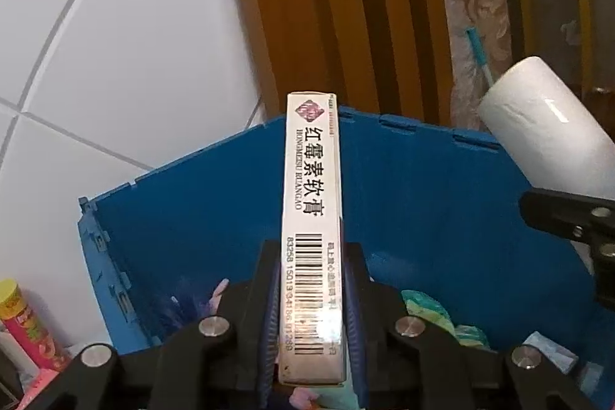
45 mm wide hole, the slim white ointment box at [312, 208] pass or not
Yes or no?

Yes

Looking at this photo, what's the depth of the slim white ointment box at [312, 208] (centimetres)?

11.7 cm

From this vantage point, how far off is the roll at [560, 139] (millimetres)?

135 mm

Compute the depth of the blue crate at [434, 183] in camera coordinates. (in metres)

0.467 m

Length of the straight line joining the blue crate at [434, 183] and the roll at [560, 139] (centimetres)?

33.8 cm

